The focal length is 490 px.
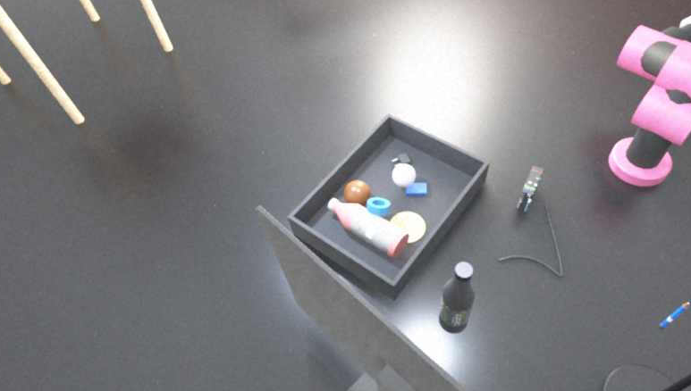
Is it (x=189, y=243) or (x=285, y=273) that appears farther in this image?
(x=189, y=243)

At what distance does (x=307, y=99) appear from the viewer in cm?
146.7

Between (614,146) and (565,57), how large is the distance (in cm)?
39.0

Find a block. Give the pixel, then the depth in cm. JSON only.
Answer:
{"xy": [417, 189], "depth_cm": 121.0}

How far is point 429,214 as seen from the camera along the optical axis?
1184 mm

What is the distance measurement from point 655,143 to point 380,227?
653mm

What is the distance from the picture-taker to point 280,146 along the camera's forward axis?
136.5 cm

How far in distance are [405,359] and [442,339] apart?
41.1 centimetres

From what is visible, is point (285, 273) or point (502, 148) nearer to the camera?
point (285, 273)

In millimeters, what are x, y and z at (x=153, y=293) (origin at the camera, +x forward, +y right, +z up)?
(1136, -441, -225)

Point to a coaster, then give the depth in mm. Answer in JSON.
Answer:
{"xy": [409, 225], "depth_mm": 1167}

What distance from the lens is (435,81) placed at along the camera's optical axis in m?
1.460

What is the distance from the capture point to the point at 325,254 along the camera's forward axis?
3.759ft

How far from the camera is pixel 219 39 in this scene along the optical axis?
66.17 inches

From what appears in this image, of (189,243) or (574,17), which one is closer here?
(189,243)

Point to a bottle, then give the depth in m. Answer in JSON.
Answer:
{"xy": [457, 300], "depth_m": 0.891}

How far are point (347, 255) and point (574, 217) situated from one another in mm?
550

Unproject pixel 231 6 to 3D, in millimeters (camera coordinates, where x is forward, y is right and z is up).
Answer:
(1790, -411, 685)

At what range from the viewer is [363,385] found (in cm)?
95.9

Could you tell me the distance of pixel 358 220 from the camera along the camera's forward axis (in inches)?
44.11
